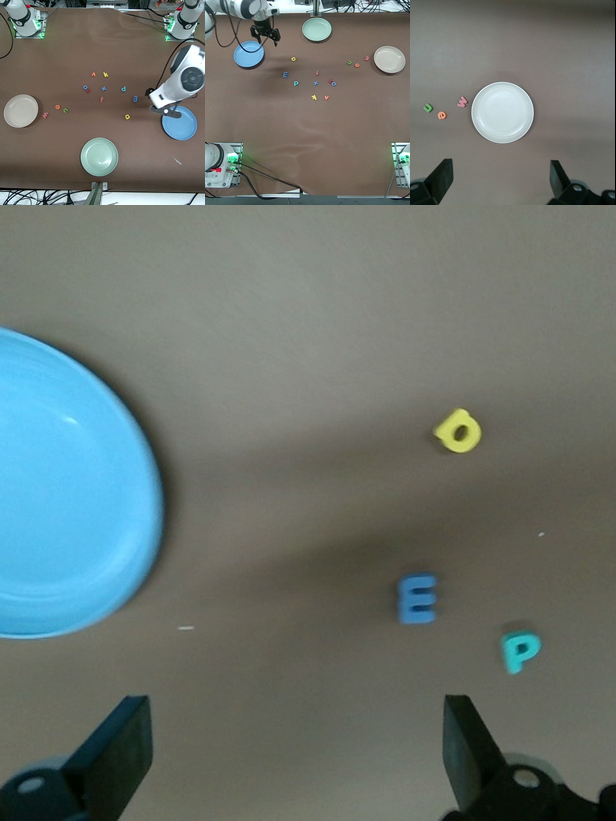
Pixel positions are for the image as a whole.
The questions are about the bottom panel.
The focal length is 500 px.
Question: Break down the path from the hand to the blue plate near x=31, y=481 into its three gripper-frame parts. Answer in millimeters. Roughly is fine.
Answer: Left 184 mm, up 72 mm, forward 163 mm

